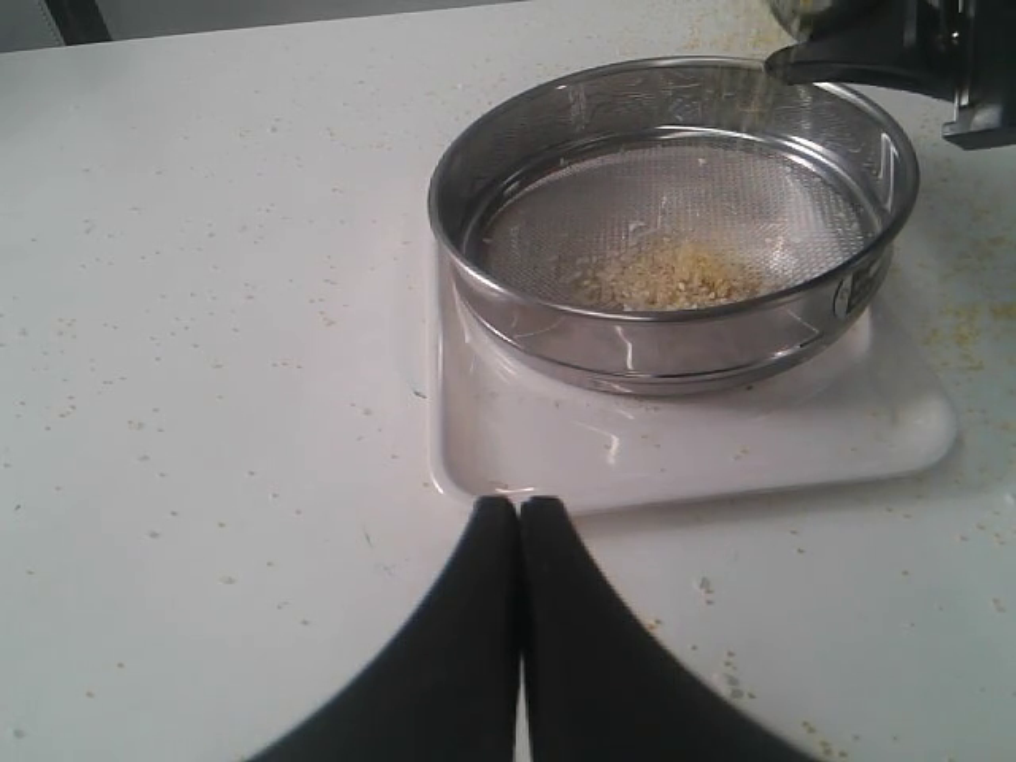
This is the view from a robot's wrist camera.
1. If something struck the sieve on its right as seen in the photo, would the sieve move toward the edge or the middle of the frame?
the middle
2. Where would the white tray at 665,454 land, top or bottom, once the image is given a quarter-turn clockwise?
bottom
